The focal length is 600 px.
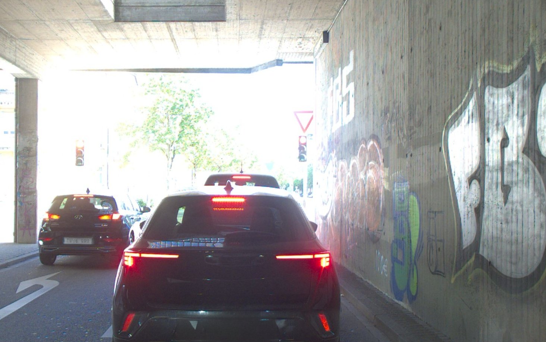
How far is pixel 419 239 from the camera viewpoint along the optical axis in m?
7.20

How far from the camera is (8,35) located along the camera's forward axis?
13.1m

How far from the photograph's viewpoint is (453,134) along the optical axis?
6.12 meters

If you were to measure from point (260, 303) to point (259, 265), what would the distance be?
26 cm

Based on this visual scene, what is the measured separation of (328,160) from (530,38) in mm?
9304

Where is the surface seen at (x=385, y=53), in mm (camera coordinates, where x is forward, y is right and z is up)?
(8767, 1621, 1601)

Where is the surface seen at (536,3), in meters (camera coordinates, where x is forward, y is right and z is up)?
(4.54, 1.94, 1.17)

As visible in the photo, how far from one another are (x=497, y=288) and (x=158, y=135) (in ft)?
166

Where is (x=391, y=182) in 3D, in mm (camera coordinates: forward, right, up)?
(8483, 1653, -148)

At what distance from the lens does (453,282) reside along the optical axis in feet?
19.9

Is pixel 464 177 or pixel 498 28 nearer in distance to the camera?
pixel 498 28

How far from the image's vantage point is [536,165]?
14.7ft

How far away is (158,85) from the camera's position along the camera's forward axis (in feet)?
177

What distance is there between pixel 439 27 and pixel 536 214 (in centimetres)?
279

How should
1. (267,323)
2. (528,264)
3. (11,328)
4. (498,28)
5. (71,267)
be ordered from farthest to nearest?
(71,267)
(11,328)
(498,28)
(528,264)
(267,323)

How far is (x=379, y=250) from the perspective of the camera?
29.7ft

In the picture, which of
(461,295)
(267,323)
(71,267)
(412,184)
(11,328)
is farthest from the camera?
(71,267)

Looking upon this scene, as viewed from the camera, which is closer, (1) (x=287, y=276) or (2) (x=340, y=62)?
(1) (x=287, y=276)

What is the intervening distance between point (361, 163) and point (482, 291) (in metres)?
5.15

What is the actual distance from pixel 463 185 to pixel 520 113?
125 cm

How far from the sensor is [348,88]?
37.7ft

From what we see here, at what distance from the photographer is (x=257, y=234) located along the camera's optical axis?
439 cm

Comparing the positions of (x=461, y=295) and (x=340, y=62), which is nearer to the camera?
(x=461, y=295)
